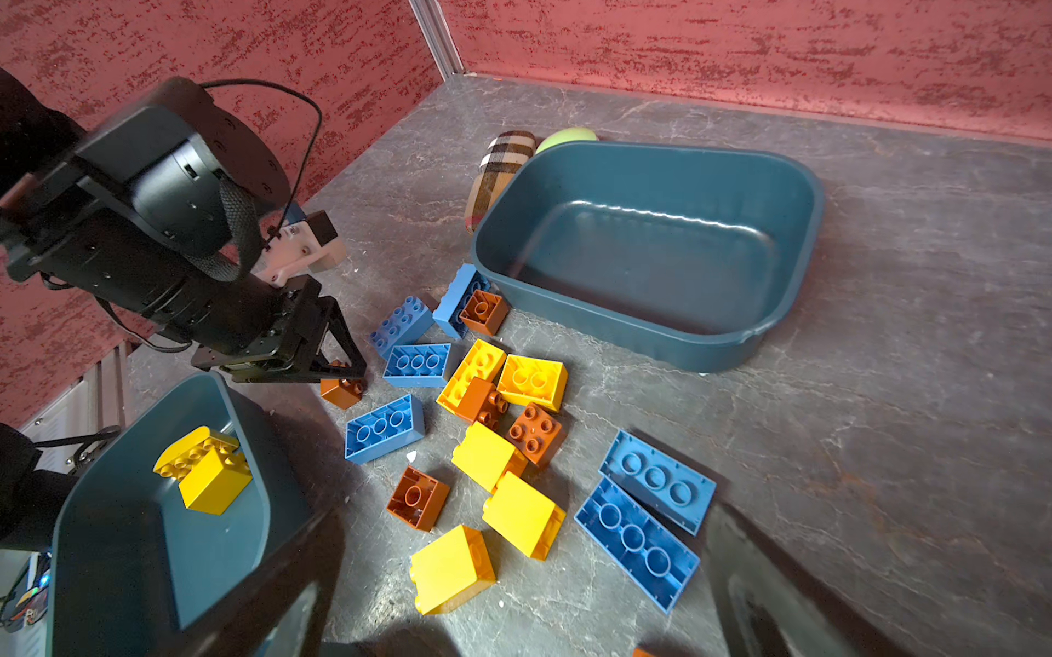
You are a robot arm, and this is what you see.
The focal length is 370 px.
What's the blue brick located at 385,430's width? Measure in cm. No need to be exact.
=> Best guess: 4 cm.
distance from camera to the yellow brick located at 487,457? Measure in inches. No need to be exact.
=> About 10 in.
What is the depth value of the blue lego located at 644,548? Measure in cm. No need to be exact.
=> That's 22 cm.
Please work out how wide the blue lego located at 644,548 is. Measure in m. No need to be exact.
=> That'd be about 0.03 m.
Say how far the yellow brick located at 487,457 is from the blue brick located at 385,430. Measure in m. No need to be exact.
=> I'd say 0.11 m.
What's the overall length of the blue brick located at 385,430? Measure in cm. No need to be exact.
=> It's 7 cm long.
